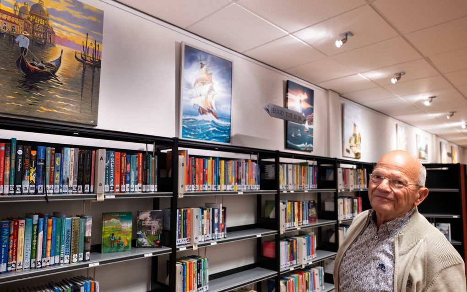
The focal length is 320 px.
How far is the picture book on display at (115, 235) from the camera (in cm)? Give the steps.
Opposite edges: (116, 212), (116, 252)
Real size: about 29.2 cm
Size in the image = 252 - 212 = 40 px
Depth = focal length * real size / size in the image = 320 * 29.2 / 40 = 233.6 cm
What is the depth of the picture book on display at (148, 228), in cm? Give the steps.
Opposite edges: (149, 210), (149, 247)
Real size: about 28.8 cm
Size in the image = 247 - 210 = 37 px
Depth = focal length * real size / size in the image = 320 * 28.8 / 37 = 249.1 cm
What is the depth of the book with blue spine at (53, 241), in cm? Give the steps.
Opposite edges: (54, 217), (52, 265)
Real size: about 29.0 cm
Size in the image = sqrt((54 - 52)^2 + (265 - 217)^2) = 48 px
Depth = focal length * real size / size in the image = 320 * 29.0 / 48 = 193.3 cm
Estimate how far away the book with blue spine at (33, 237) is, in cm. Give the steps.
Opposite edges: (34, 213), (35, 267)
Real size: about 31.4 cm
Size in the image = sqrt((35 - 34)^2 + (267 - 213)^2) = 54 px
Depth = focal length * real size / size in the image = 320 * 31.4 / 54 = 186.1 cm
